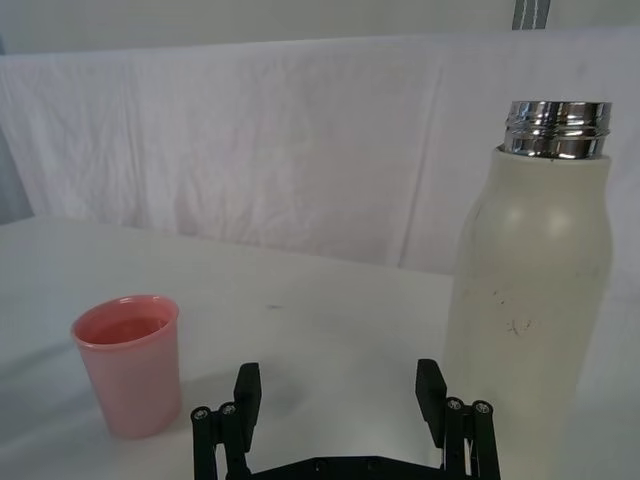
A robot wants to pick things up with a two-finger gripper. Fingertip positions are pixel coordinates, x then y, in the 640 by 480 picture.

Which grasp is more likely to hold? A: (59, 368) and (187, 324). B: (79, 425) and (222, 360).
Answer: A

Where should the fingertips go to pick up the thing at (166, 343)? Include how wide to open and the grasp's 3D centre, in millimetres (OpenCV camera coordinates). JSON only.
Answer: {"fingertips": [[61, 373], [197, 336]], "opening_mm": 89, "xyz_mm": [-134, 76, 278]}

